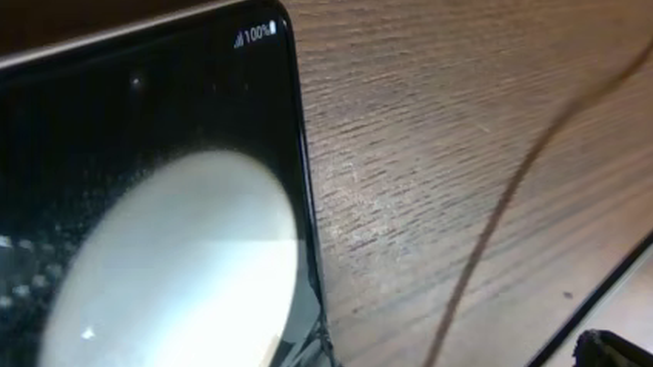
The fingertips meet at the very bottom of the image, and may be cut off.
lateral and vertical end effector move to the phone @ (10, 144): 4.2 cm left, 4.9 cm up.
